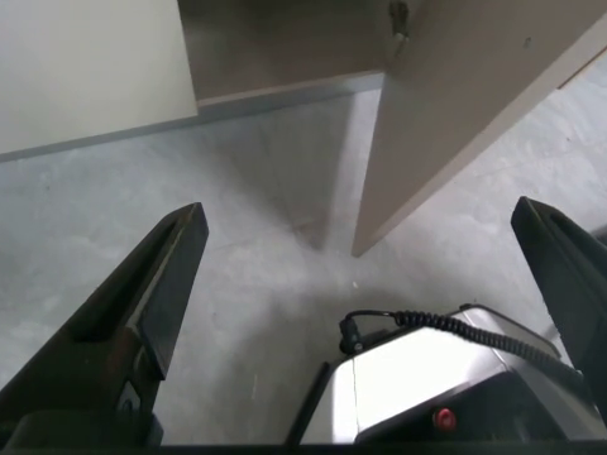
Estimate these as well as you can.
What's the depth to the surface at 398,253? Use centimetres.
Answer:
84
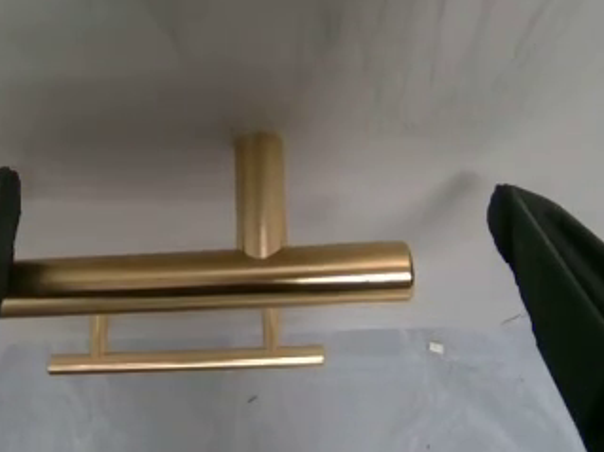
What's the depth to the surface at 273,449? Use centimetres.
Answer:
51
